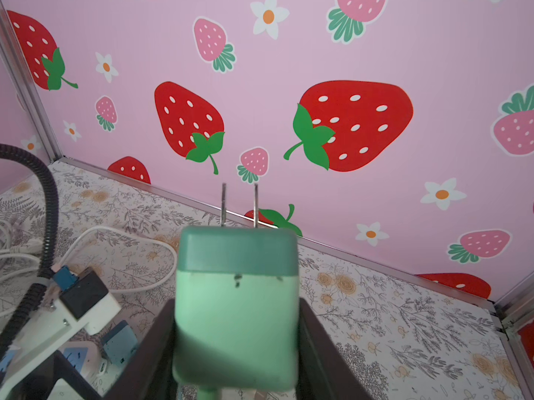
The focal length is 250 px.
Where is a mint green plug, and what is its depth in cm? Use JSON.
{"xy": [237, 271], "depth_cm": 7.7}
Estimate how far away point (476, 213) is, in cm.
43.5
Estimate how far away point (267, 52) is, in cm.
43.4
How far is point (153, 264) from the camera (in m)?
0.514
